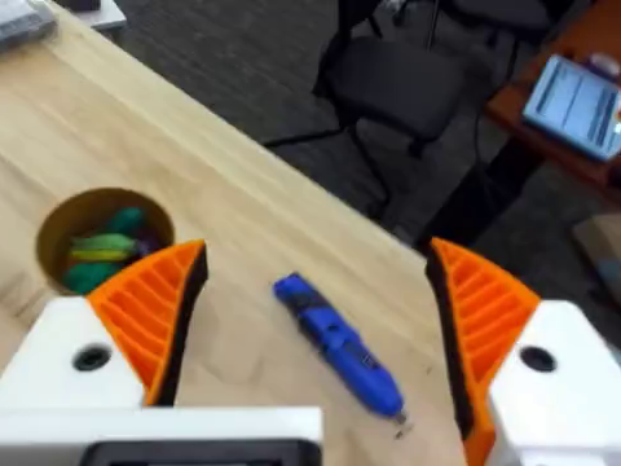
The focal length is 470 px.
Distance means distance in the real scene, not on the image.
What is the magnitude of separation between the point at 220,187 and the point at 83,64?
31.7 centimetres

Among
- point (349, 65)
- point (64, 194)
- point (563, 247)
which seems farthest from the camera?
point (563, 247)

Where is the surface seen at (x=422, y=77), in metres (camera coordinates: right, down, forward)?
(0.369, -0.517, 1.564)

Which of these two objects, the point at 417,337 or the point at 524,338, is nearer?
the point at 524,338

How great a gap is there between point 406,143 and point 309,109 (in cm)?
45.1

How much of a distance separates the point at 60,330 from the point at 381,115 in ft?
4.598

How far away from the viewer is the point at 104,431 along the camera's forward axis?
0.098 metres

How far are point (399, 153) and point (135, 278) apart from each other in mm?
1956

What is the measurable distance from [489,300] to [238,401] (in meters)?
0.434

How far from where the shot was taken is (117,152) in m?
0.669

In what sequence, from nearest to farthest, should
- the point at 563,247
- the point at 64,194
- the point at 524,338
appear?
1. the point at 524,338
2. the point at 64,194
3. the point at 563,247

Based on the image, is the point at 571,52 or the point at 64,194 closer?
the point at 64,194

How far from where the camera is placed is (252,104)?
2.017 m

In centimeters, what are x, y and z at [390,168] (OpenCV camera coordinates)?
(33.0, -26.7, 197.1)

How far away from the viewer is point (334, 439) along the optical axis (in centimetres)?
52.9

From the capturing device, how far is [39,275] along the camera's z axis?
1.816 feet

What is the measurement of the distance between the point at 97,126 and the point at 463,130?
1858 millimetres

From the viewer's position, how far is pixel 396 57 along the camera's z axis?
1593 millimetres

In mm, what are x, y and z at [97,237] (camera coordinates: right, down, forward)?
(-237, 5, 523)

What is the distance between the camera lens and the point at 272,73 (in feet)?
7.054

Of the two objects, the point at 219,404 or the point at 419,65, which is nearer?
the point at 219,404

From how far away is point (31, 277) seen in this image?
0.550 meters

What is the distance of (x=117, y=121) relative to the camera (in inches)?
27.50
